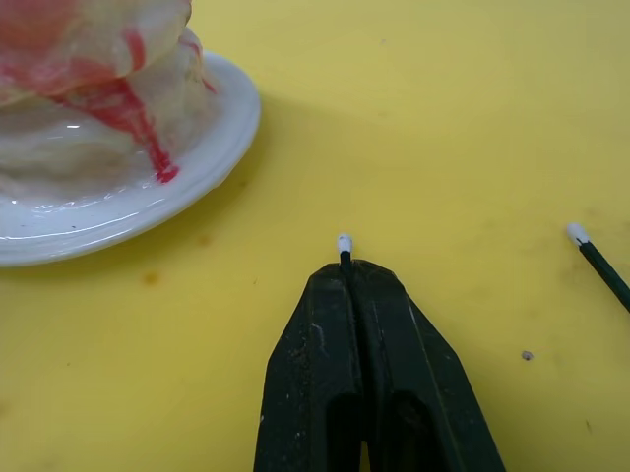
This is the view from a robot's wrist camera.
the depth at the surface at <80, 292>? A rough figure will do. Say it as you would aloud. eleven centimetres
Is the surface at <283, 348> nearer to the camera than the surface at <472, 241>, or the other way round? the surface at <283, 348>
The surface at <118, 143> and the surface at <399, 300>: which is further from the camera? the surface at <118, 143>
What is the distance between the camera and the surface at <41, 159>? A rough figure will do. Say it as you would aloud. ten centimetres
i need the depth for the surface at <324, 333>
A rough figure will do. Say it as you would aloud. seven centimetres
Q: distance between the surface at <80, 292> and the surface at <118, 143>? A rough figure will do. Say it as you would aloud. four centimetres
